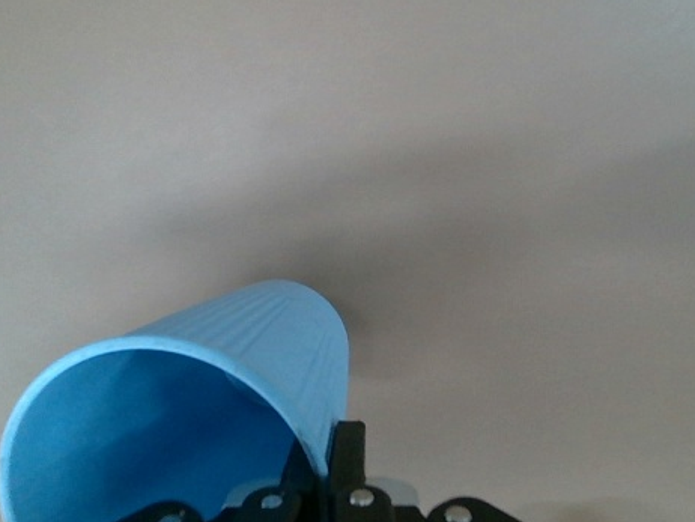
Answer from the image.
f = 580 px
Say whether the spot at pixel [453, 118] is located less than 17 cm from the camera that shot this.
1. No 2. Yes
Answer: 1. No
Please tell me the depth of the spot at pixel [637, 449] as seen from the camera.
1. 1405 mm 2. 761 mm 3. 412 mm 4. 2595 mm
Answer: 3. 412 mm
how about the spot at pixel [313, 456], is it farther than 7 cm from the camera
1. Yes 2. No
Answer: 1. Yes
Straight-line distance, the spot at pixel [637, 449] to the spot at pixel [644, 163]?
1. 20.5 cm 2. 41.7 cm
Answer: 1. 20.5 cm
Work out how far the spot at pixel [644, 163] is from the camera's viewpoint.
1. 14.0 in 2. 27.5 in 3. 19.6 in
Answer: 1. 14.0 in
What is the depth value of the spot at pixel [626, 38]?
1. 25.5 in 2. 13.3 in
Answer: 2. 13.3 in
